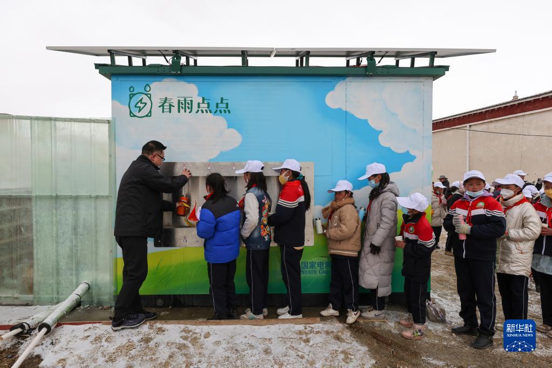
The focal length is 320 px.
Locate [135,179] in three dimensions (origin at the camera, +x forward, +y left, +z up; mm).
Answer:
(3406, 1498, 49)

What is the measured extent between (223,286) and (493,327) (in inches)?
111

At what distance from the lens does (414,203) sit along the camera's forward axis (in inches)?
129

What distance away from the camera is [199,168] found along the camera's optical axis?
12.8 feet

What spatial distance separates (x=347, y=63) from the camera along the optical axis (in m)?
4.08

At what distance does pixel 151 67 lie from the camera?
12.7 ft

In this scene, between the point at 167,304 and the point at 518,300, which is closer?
the point at 518,300

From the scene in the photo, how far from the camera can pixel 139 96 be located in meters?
3.92

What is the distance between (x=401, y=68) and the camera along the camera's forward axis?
13.0 ft

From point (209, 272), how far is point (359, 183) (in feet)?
6.98

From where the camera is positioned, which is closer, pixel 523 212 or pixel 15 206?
pixel 523 212

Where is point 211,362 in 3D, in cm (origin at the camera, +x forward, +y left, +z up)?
(292, 59, -163)

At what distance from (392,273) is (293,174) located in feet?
6.07

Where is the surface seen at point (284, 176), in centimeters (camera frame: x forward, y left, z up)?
(365, -10, 8)

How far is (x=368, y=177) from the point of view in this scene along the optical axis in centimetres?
373

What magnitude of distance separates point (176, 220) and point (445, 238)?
25.3 feet

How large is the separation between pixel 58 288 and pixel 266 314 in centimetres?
260

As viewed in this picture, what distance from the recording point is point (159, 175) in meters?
3.41

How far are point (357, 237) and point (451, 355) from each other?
142cm

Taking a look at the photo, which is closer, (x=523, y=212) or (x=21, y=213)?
(x=523, y=212)

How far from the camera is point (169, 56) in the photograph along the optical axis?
3.93m
